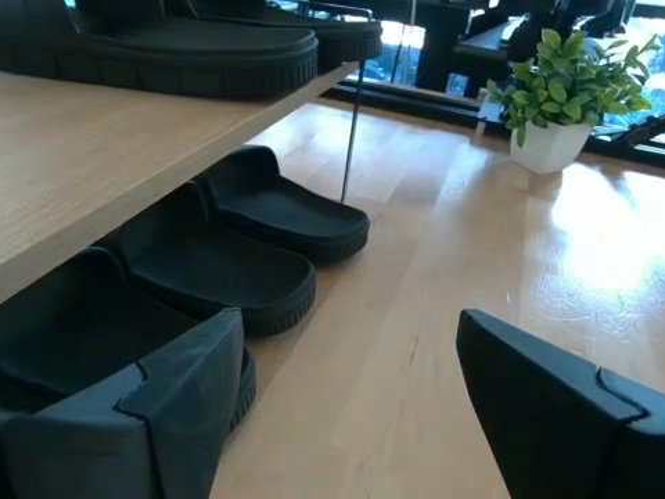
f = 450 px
**Question:** The small potted plant seen at (564, 83) from the spot at pixel (187, 384), distance? (Unit: mm)
**Answer:** approximately 582 millimetres

**Question:** The spot at pixel (226, 122) from the spot at pixel (219, 416), distance? (Unit: mm)
**Answer:** approximately 173 millimetres

**Question:** The spot at pixel (492, 334) from the spot at pixel (640, 334), distance? (Unit: mm)
**Answer:** approximately 344 millimetres

**Question:** The spot at pixel (631, 408) from the spot at pixel (27, 63), distance? (Unit: mm)
**Answer:** approximately 317 millimetres

**Question:** Which one is more distant from the lens: the spot at pixel (492, 334) or the small potted plant seen at (564, 83)?
**Answer:** the small potted plant seen at (564, 83)

**Question:** Does the spot at pixel (219, 416) fall at a range of less than 200 millimetres from the camera? (yes/no)
**Answer:** yes

